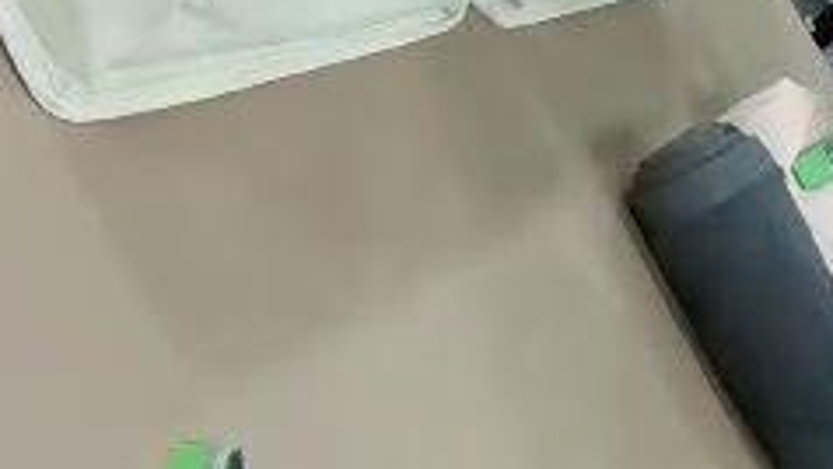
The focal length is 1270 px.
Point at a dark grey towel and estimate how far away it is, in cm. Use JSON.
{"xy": [733, 246], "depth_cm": 64.0}
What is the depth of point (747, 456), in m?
0.653
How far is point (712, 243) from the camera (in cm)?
64.2
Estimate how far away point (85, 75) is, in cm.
37.5
